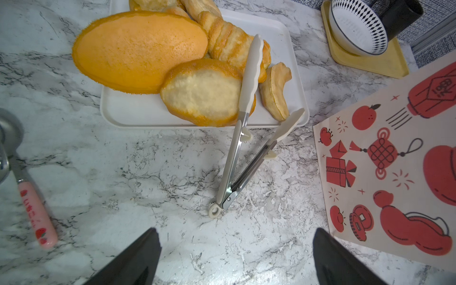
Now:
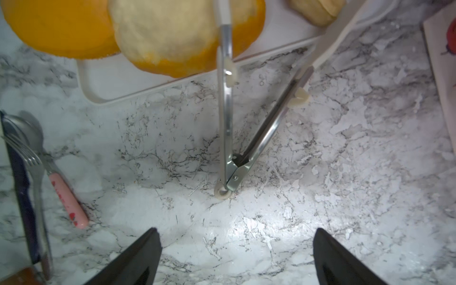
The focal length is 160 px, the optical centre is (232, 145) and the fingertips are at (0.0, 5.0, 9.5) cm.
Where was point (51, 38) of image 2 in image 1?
[104, 71]
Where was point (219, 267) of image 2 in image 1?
[200, 281]
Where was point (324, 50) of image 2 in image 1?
[283, 134]
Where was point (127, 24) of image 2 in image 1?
[187, 91]
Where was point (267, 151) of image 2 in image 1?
[246, 185]
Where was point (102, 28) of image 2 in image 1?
[152, 79]
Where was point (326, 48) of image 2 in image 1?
[284, 133]
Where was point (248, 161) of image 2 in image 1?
[237, 189]
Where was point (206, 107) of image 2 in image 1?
[207, 148]
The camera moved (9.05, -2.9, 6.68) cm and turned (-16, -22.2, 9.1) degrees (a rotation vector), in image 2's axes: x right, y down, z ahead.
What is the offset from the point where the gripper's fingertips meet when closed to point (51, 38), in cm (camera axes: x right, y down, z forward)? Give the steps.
In image 1: (104, 71)
Lens distortion: small
Without the rotation = (104, 71) rotated by (16, 22.2, -9.1) degrees = (162, 49)
Disparity in x = 162 - 51 = 111 px
Pixels from centre = 162 - 232 = -70 px
Depth = (focal length · move right - pixels from centre · move ahead) / disparity = (160 · 9.05 - (-70) · 6.68) / 111 = (1448 - (-467.6)) / 111 = 1915.6 / 111 = 17.3 cm
Right of the camera ≈ -19.7 cm
Down from the camera ≈ -10.9 cm
From the fingertips = (right, down, depth) - fingertips = (-19.7, -10.9, 17.3) - (0.0, 5.0, 9.5) = (-19.7, -15.9, 7.8) cm
Between the fingers? no
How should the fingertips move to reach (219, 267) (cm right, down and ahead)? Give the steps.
In image 1: (200, 281)
Lens distortion: small
Without the rotation = (200, 281) rotated by (16, 22.2, -9.1) degrees = (279, 217)
Disparity in x = 279 - 219 = 60 px
Pixels from centre = 279 - 232 = 47 px
Depth = (focal length · move right - pixels from centre · move ahead) / disparity = (160 · 9.05 - 47 · 6.68) / 60 = (1448 - 313.96) / 60 = 1134.04 / 60 = 18.9 cm
Right of the camera ≈ -1.7 cm
Down from the camera ≈ 13.5 cm
From the fingertips = (right, down, depth) - fingertips = (-1.7, 13.5, 18.9) - (0.0, 5.0, 9.5) = (-1.7, 8.5, 9.4) cm
Between the fingers? no
